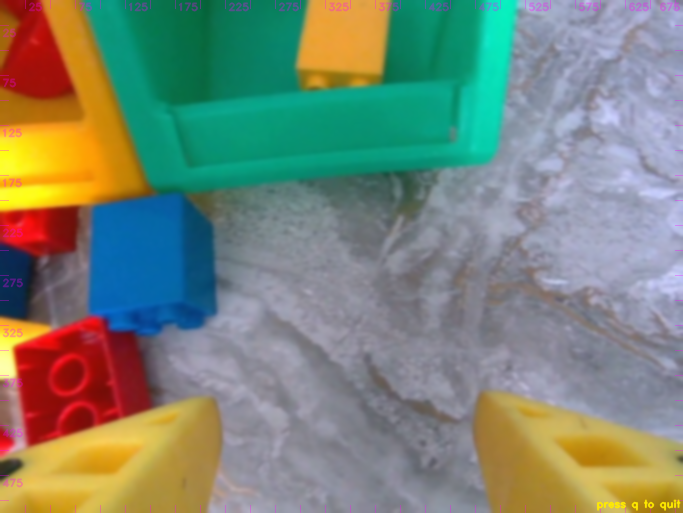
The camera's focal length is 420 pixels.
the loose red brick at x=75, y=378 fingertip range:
103 millimetres
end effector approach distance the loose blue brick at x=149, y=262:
53 millimetres
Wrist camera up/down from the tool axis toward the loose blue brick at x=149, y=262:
up
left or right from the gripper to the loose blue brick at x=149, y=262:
left
